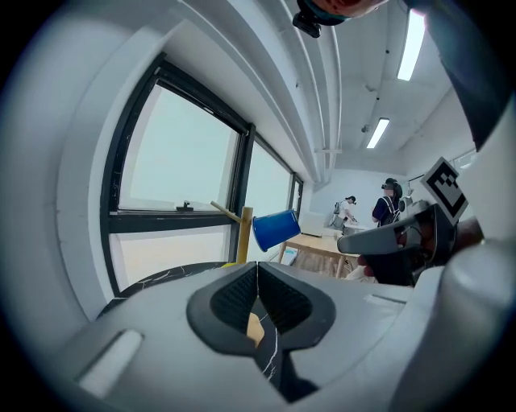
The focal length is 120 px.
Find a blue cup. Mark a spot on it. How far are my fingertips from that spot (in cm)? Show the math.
Where the fingertips would meet: at (266, 258), depth ≈ 11.0 cm
Blue cup: at (272, 229), depth ≈ 20.3 cm
Ahead = object depth - fingertip depth = 20.3 - 11.0 = 9.3 cm
Right of the fingertips ≈ 1.8 cm
Down from the fingertips ≈ -0.7 cm
Total distance = √(ahead² + right² + down²) = √(9.3² + 1.8² + (-0.7)²) = 9.5 cm
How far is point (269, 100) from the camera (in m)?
0.781
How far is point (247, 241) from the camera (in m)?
0.229
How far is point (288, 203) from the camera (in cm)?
253.1
